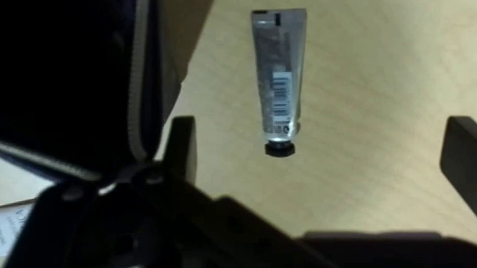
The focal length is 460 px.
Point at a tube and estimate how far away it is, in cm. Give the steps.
Position in the image: (281, 76)
Edge pixels: (278, 9), (278, 157)
Apparent size = 157 − 9 = 148 px
True size ≈ 8.2 cm
Depth = focal length × true size / apparent size = 460 × 8.2 / 148 = 25.5 cm
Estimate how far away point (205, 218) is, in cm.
9.2
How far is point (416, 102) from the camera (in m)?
0.268
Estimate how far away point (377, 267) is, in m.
0.087
